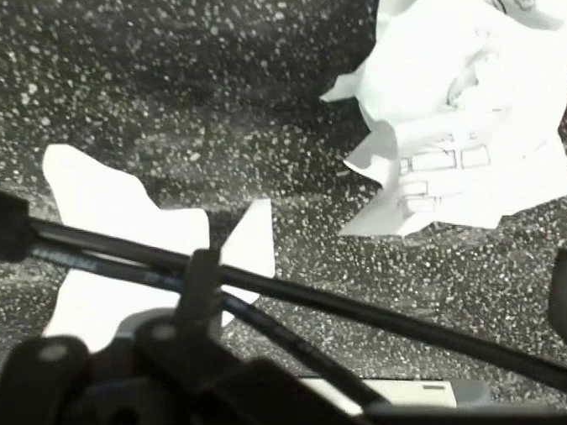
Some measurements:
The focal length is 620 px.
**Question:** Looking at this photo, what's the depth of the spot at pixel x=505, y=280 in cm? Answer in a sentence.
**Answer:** The spot at pixel x=505, y=280 sits about 36.4 centimeters away.

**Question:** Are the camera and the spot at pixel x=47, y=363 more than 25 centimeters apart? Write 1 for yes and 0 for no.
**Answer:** 0

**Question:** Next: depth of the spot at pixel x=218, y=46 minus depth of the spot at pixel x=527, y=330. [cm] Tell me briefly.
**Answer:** Close to -13.7 centimeters.

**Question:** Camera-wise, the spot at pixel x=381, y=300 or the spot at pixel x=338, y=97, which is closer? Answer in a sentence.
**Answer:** The spot at pixel x=338, y=97 sits closer.

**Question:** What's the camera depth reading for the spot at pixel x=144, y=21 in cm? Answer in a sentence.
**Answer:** The spot at pixel x=144, y=21 sits about 24.8 centimeters away.

